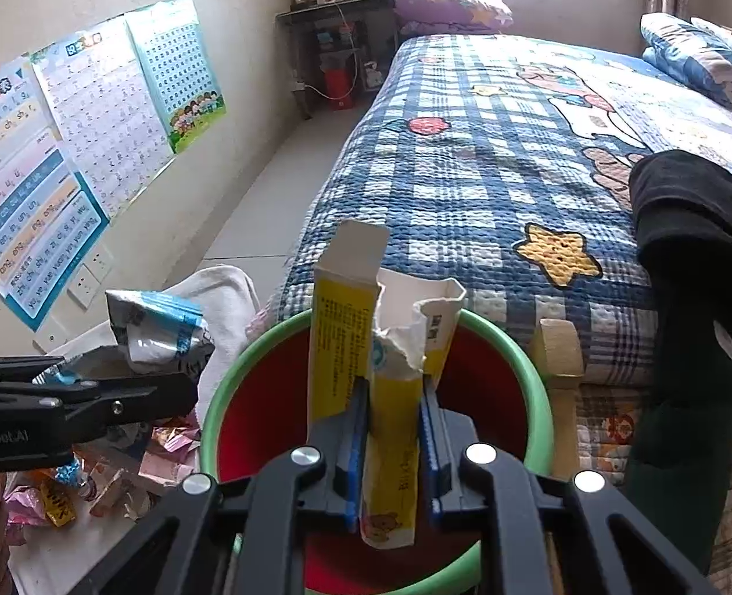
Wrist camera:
- line length the wooden post at (558, 351) to the torn yellow carton at (388, 397): 15.5 cm
- straight-line distance the spot at (154, 167) to the spot at (262, 371): 105.9 cm
- farther from camera (the torn yellow carton at (388, 397) vs the wooden post at (558, 351)): the wooden post
- the spot at (182, 237) distance from lens: 117.1 cm
- closer: the spot at (660, 203) or the spot at (527, 128): the spot at (660, 203)
- measured depth of the spot at (262, 371): 29.6 cm
- the spot at (636, 170) depth (from camera): 34.4 cm
